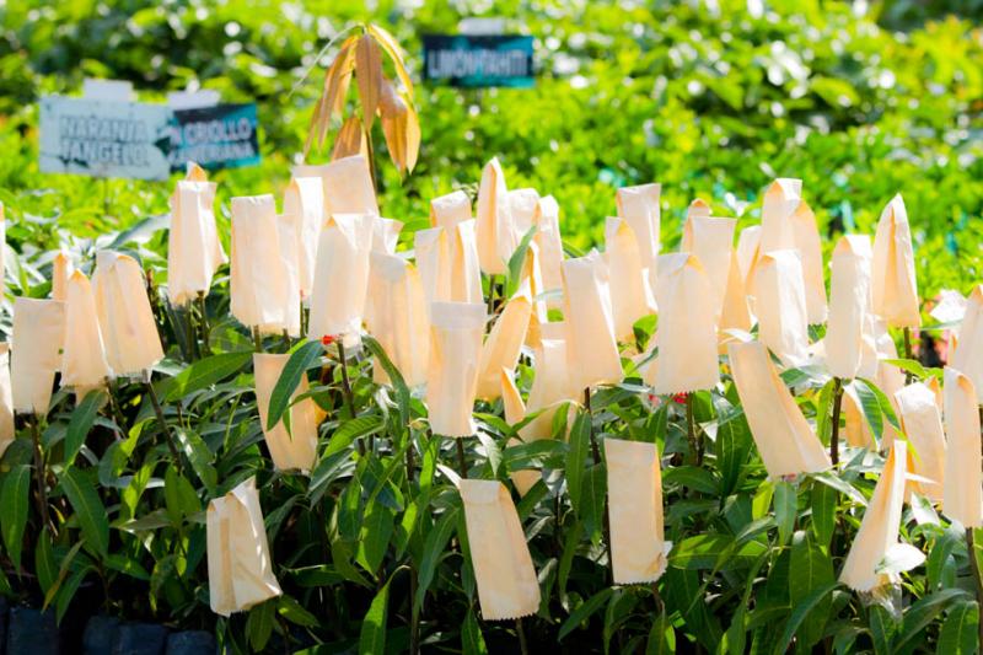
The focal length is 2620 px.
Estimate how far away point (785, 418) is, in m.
2.99
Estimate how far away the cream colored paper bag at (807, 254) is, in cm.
337.2
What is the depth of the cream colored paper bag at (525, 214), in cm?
365.8
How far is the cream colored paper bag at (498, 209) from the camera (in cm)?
354.4
